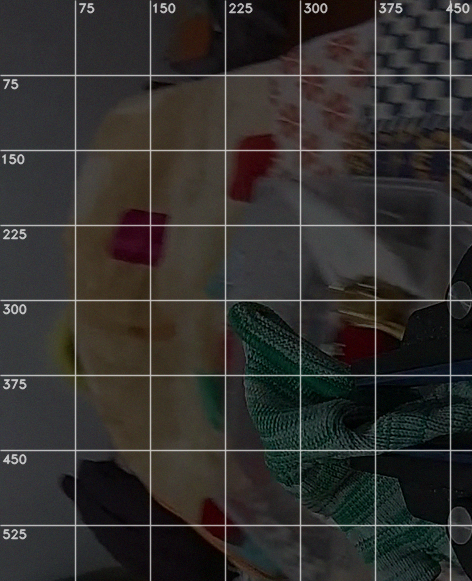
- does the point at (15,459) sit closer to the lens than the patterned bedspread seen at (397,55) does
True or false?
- false
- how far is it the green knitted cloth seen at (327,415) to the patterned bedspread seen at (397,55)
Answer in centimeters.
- 31.6 centimeters
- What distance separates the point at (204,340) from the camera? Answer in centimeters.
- 60.9 centimeters
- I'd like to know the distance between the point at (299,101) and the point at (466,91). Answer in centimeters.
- 24.9 centimeters
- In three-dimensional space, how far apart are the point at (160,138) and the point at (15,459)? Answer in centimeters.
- 125.6 centimeters
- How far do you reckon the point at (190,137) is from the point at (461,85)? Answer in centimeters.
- 49.3 centimeters
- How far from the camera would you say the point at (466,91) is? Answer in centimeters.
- 27.3 centimeters
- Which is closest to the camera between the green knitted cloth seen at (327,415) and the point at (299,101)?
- the green knitted cloth seen at (327,415)
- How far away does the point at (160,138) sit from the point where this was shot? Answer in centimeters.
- 74.8 centimeters
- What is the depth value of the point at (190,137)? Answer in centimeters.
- 71.3 centimeters
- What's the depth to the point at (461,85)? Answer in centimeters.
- 27.7 centimeters
